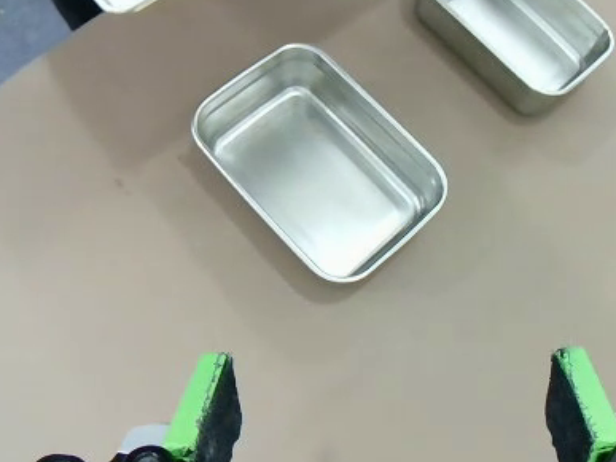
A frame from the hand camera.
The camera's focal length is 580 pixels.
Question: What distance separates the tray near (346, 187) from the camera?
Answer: That's 47.8 centimeters.

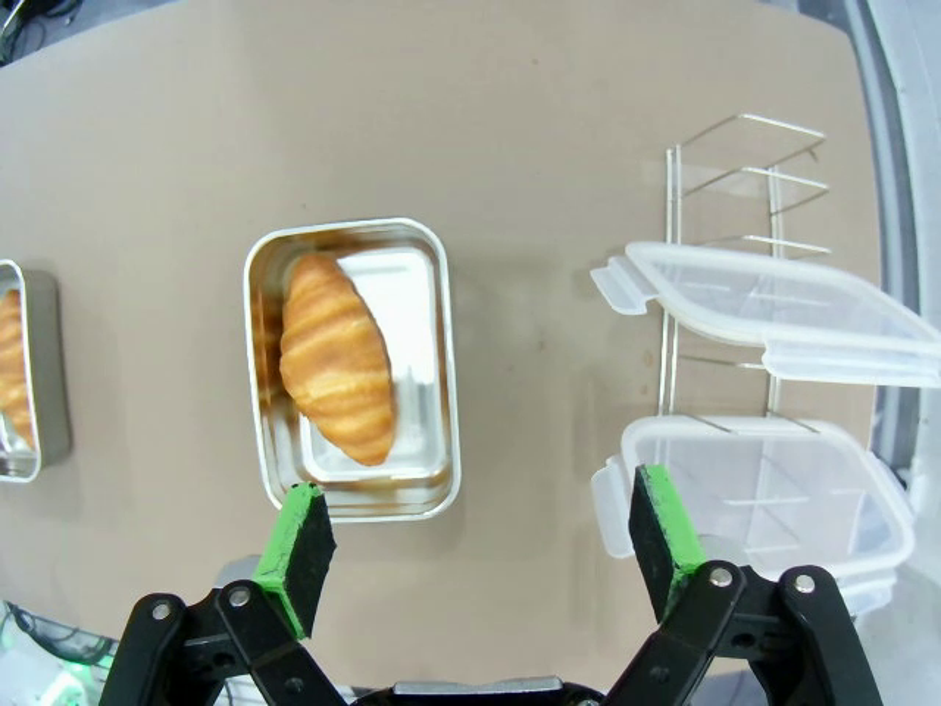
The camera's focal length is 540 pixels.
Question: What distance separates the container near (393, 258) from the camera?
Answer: That's 36.3 centimeters.

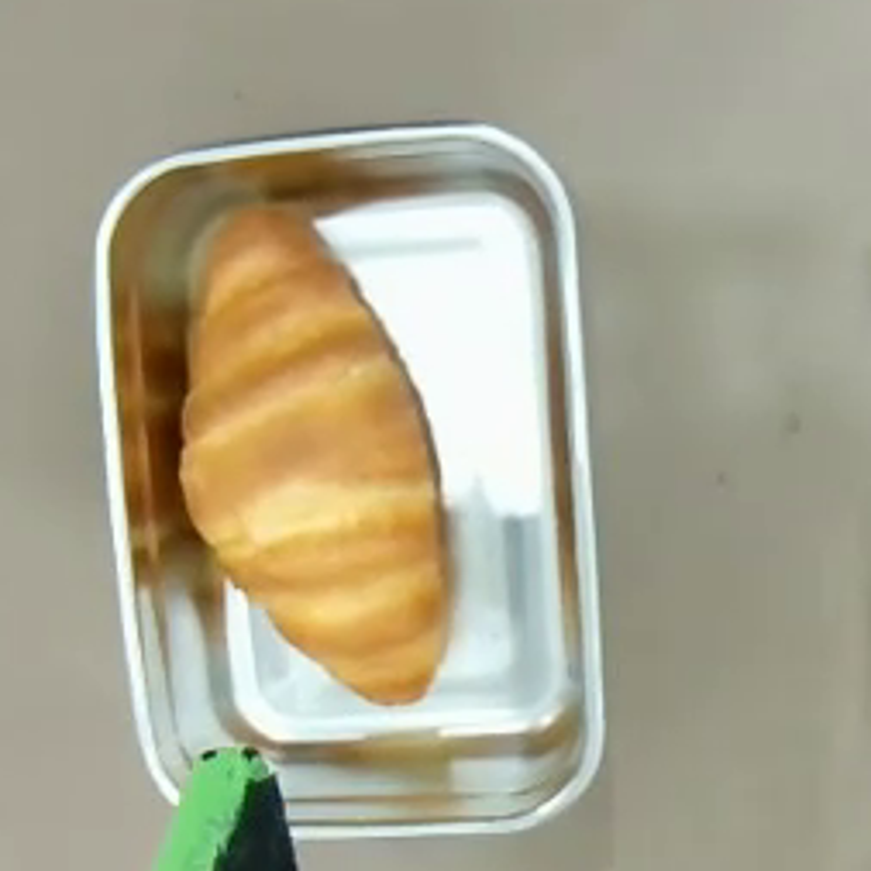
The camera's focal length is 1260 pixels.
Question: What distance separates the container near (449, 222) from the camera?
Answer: That's 36.2 centimeters.

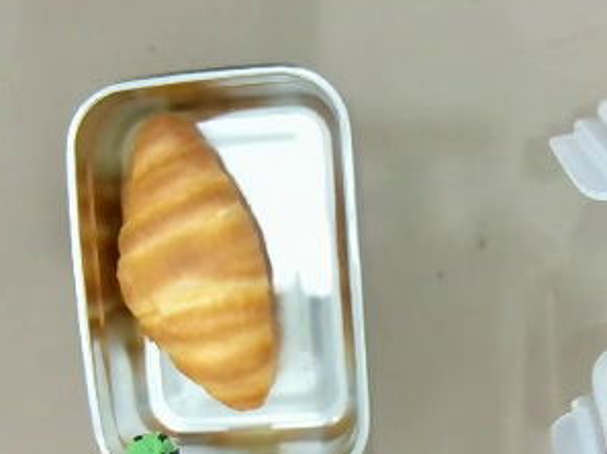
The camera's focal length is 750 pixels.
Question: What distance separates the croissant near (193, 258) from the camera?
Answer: That's 32.3 centimeters.

